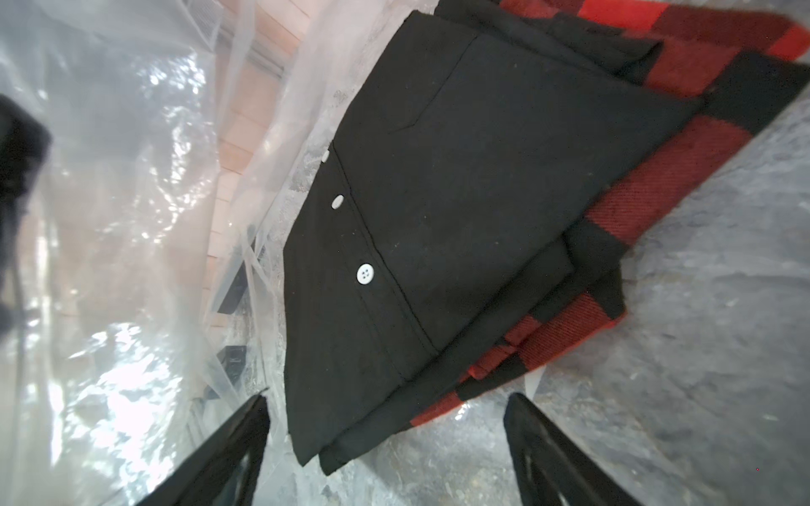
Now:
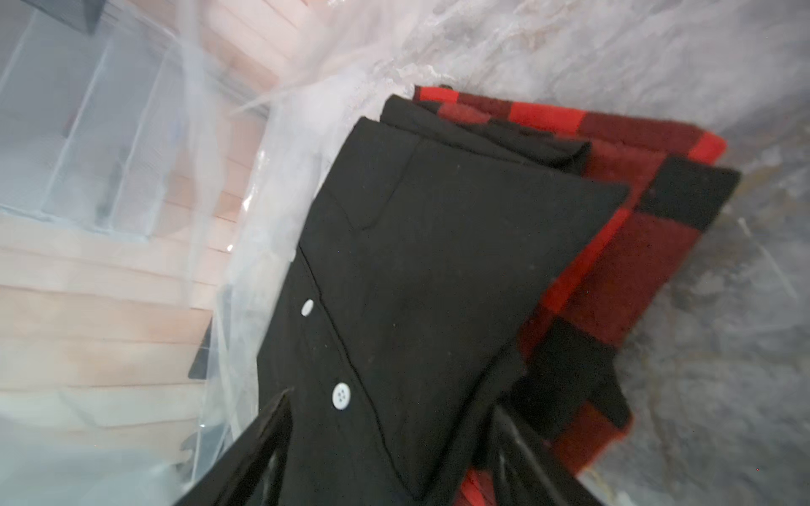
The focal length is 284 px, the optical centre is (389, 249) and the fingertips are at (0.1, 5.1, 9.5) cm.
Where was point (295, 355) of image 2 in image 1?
[322, 243]
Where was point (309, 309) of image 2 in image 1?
[339, 203]
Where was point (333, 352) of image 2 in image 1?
[360, 239]
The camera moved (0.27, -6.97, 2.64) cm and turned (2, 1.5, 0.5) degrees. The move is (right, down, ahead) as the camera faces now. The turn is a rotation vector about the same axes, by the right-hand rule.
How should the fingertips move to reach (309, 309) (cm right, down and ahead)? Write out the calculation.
Same point in image 1: (339, 203)
Lens distortion: small, but non-square pixels can throw off triangulation
Depth: about 20.7 cm
Right of the camera: about -5.8 cm
Down from the camera: about 4.0 cm
From the fingertips = (right, down, depth) - fingertips = (-5.8, 4.0, 20.7) - (0.1, 5.1, 9.5) = (-5.9, -1.1, 11.2) cm
Between the fingers? no
